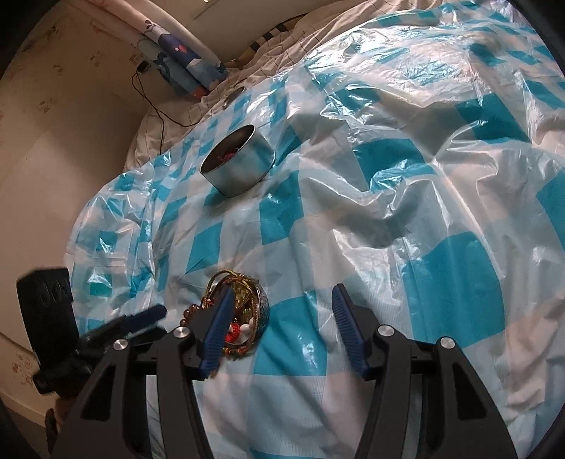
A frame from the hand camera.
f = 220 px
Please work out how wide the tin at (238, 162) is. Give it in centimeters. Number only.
9.2
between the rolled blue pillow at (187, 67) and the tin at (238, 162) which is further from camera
rolled blue pillow
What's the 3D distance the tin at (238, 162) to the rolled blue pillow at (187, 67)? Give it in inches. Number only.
31.2
